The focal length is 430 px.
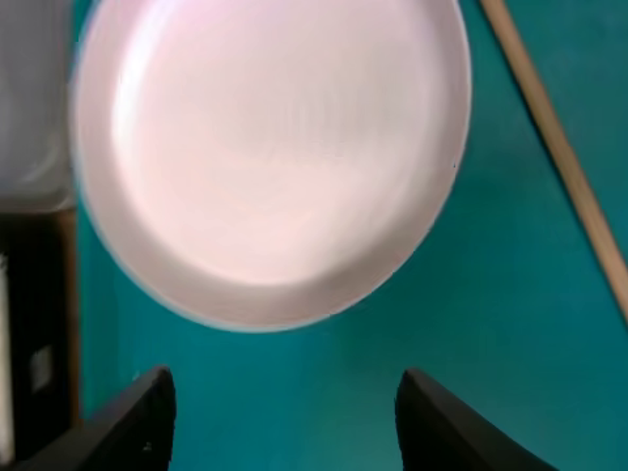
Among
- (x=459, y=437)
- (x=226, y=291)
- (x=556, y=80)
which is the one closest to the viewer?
(x=459, y=437)

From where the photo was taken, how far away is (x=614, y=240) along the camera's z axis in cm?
16.6

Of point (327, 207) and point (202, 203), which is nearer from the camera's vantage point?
point (327, 207)

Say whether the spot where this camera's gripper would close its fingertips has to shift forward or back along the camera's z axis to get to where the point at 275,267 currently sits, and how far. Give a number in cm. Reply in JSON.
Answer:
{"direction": "forward", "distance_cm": 11.0}

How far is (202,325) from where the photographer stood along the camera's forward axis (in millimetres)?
228

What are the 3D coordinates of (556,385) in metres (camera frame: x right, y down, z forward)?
(0.097, 0.060, 0.177)

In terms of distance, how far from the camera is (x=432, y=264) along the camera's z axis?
188mm

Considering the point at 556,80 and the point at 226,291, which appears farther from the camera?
the point at 226,291

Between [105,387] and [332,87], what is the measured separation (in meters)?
0.216

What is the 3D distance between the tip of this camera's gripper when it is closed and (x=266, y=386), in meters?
0.133

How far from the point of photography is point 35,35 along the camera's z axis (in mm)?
242

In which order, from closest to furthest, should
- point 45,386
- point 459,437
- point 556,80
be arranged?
point 459,437
point 556,80
point 45,386

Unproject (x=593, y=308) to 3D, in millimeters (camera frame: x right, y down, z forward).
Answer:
(108, 28, 171)

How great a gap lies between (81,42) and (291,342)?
20.2cm

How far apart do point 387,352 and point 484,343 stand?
0.041 metres

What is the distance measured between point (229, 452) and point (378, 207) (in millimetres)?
158

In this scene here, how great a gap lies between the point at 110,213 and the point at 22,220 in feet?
0.227

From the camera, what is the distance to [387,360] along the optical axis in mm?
198

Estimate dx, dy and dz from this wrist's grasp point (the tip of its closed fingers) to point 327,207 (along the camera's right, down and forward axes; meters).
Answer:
(0.013, -0.047, 0.101)

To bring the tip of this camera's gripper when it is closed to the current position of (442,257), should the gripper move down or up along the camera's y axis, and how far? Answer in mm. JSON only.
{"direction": "up", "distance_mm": 25}

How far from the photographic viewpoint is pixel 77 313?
254mm

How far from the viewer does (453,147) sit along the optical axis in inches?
6.80

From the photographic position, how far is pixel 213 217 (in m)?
0.216

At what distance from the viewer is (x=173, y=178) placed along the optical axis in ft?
0.727

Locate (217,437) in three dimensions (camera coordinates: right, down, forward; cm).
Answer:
(-5.3, 11.2, 23.2)

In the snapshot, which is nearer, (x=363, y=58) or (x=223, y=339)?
(x=363, y=58)

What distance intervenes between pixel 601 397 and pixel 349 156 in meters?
0.138
